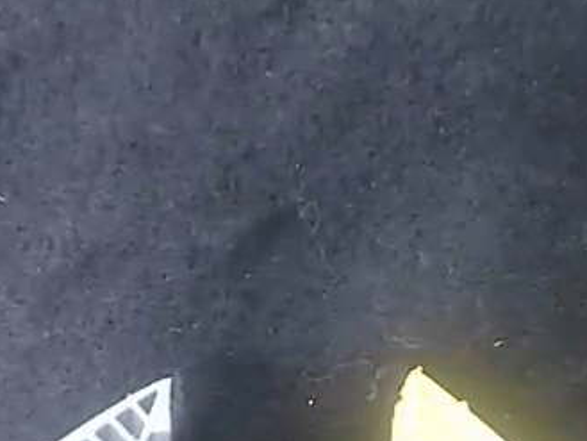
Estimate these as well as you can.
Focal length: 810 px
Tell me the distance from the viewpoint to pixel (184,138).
I'd say 132 mm.
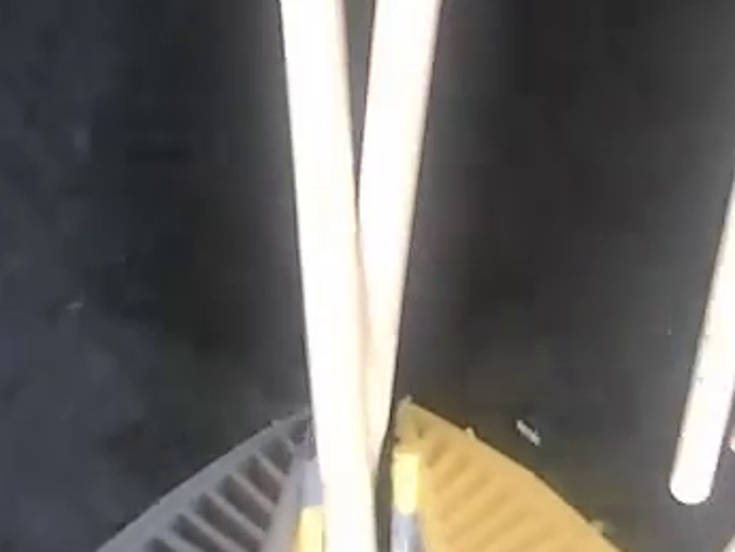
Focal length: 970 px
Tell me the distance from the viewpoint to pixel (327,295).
I'd say 113 mm.
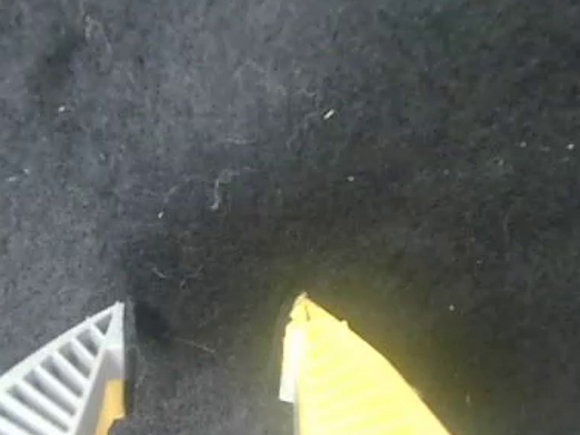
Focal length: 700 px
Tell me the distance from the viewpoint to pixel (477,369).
I'd say 132 mm.
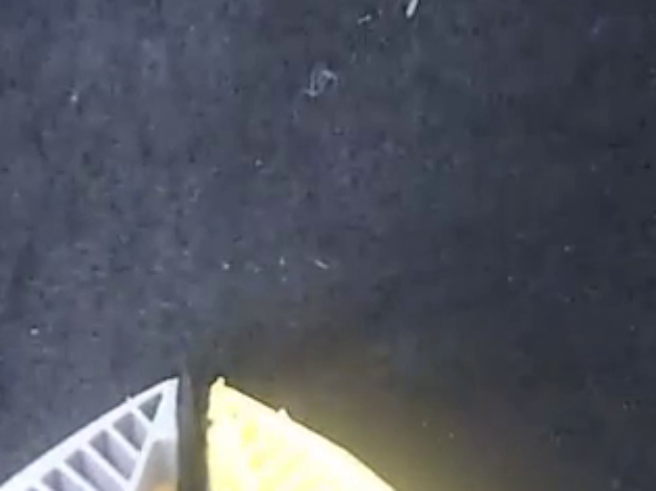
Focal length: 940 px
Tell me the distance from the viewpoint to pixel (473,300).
I'd say 134 mm.
